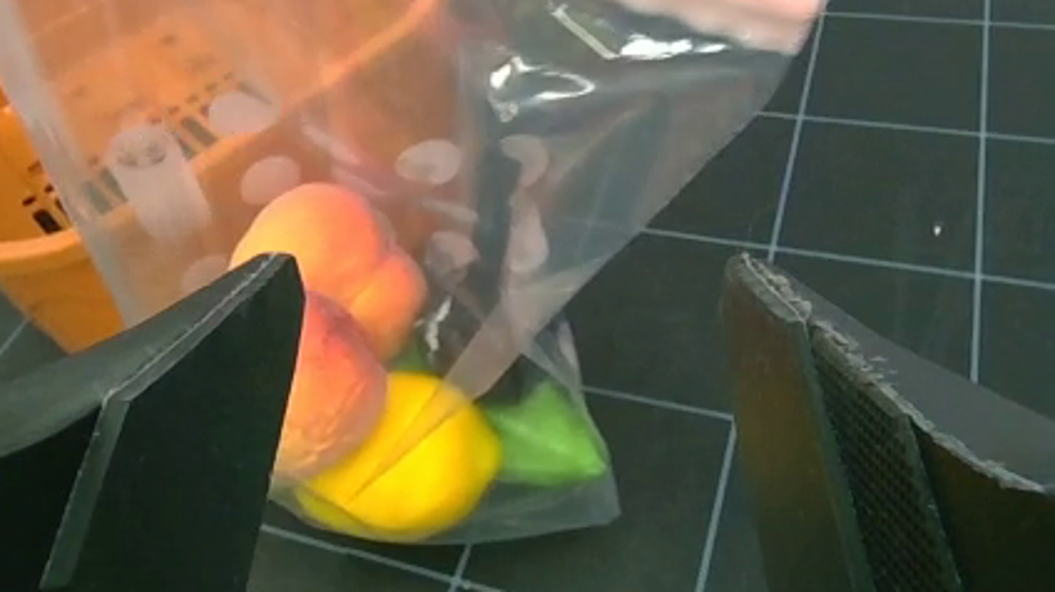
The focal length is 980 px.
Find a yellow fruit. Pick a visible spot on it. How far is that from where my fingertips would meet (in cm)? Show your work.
Where the fingertips would meet: pixel (505, 288), depth ≈ 14.9 cm
Yellow fruit: pixel (446, 471), depth ≈ 35.1 cm
Forward = object depth - fingertip depth = 35.1 - 14.9 = 20.2 cm
Right of the fingertips ≈ -2.5 cm
Down from the fingertips ≈ 9.0 cm
Straight-line distance = sqrt(forward^2 + right^2 + down^2) = sqrt(20.2^2 + (-2.5)^2 + 9.0^2) = 22.3 cm
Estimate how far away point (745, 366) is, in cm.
14.0
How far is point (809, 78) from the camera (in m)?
0.626
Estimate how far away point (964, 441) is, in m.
0.081
